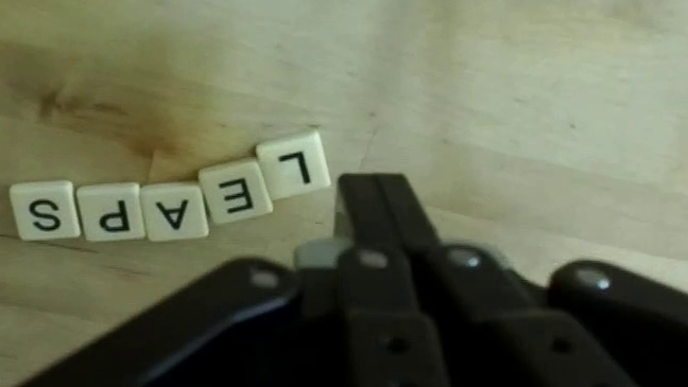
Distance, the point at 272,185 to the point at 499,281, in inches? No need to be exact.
5 inches.
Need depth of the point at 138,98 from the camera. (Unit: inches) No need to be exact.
8 inches.
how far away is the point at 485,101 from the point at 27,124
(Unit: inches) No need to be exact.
5 inches.
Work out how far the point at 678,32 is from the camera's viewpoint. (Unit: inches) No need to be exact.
9 inches.
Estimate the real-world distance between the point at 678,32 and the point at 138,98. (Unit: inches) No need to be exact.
6 inches.
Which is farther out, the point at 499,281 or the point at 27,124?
The point at 27,124.
